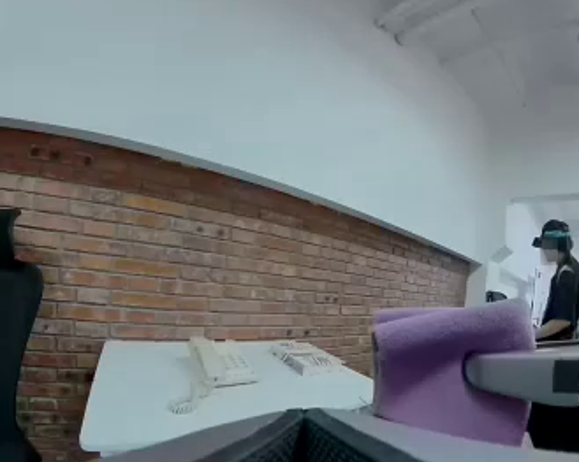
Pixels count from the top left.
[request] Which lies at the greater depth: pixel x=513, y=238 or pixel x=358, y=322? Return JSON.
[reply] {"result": "pixel x=513, y=238"}
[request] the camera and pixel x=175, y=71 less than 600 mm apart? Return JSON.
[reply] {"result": false}
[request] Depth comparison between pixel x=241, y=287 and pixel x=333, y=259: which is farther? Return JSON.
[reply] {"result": "pixel x=333, y=259"}
